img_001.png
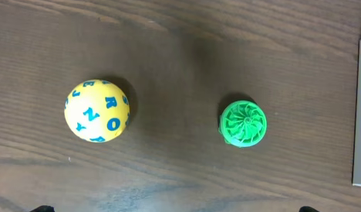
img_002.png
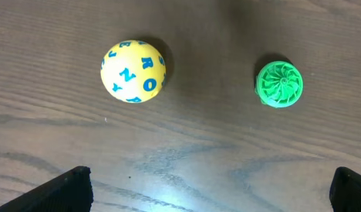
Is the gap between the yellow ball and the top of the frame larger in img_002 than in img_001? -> No.
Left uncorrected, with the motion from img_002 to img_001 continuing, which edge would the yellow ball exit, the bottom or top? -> Bottom.
